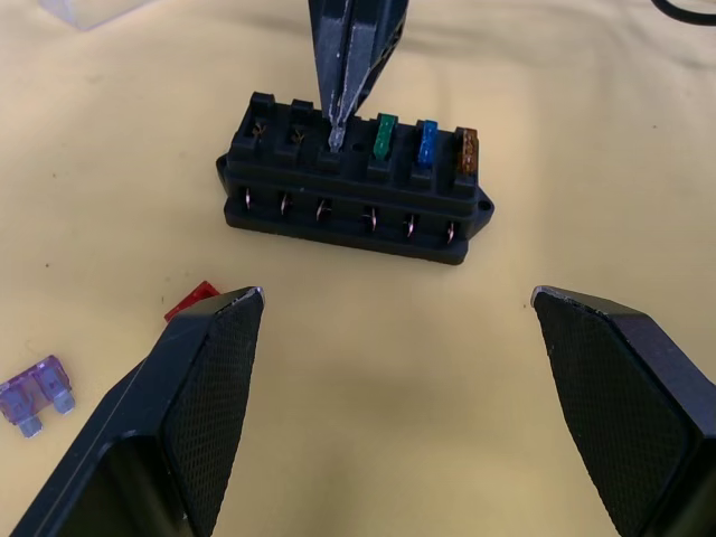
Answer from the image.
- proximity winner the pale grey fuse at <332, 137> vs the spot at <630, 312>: spot at <630, 312>
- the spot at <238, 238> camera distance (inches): 7
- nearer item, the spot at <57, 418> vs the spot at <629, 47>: spot at <57, 418>
